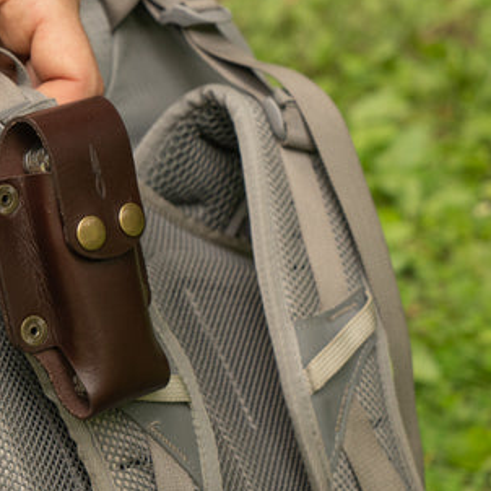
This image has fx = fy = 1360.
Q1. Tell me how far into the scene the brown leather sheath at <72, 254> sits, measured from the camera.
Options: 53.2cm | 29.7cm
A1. 53.2cm

